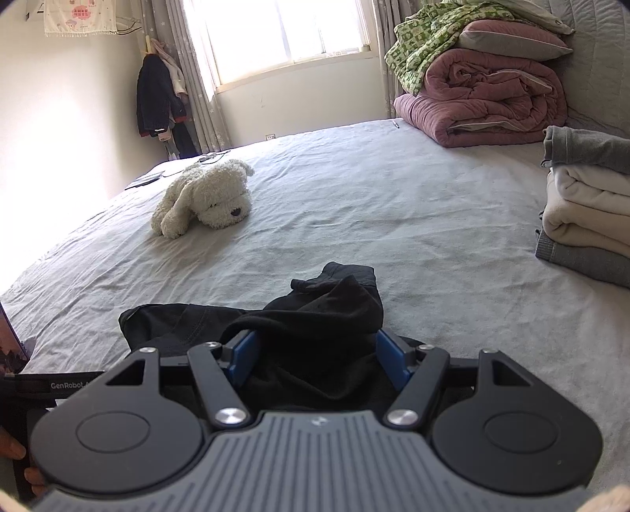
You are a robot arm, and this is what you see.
If I'm looking through this camera, how far away is the rolled pink quilt (m)? If something is missing from the image, reply skip. Answer: approximately 0.67 m
Give the depth of the spot at pixel (249, 216) relative to the camera. Report lengths in m. Answer: approximately 0.58 m
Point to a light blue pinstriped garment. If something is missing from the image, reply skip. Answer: skip
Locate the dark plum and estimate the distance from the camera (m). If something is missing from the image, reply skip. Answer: skip
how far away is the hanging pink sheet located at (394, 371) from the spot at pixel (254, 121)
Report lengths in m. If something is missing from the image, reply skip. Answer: skip
